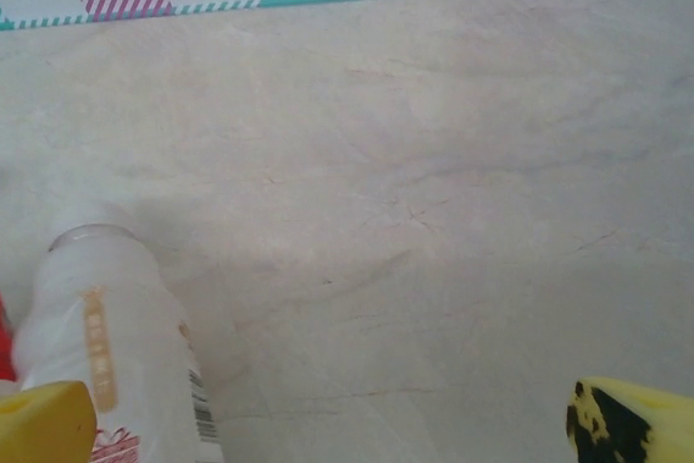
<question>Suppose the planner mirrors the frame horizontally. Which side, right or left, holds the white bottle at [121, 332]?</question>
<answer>right</answer>
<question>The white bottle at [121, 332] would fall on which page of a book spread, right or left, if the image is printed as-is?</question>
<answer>left</answer>
